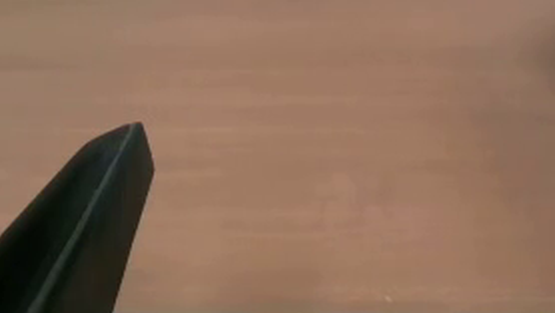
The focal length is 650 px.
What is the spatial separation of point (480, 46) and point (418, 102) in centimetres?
10.2

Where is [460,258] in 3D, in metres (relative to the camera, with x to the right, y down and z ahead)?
(0.111, 0.061, 0.385)

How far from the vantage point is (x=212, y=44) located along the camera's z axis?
0.59 meters

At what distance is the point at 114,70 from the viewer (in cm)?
56.8

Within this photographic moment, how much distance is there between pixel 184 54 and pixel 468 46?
0.25 m

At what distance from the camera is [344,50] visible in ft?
1.87

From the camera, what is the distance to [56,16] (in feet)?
2.12

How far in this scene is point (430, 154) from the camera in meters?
0.46

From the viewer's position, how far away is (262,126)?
19.54 inches

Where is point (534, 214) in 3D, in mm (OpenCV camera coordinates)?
(166, 37, 406)

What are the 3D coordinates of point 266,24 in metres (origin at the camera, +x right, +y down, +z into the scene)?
(-0.009, -0.123, 0.610)

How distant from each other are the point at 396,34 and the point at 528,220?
242mm

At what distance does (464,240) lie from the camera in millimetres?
395

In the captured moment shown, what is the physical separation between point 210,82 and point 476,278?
0.28m

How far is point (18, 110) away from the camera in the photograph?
53.5 centimetres

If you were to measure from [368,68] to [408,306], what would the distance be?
241 mm

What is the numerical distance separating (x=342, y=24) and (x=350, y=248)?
0.887 feet

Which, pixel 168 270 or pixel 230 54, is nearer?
pixel 168 270

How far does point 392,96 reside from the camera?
0.51 m
